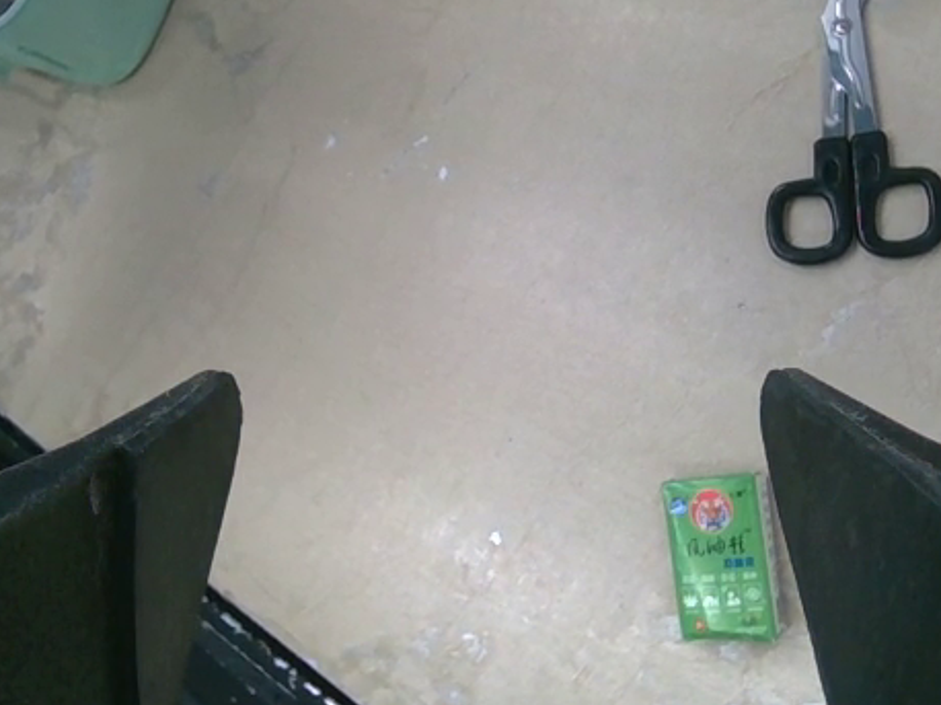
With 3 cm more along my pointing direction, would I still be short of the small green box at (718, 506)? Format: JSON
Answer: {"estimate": true}
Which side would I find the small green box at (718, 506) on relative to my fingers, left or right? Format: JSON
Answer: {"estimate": "right"}
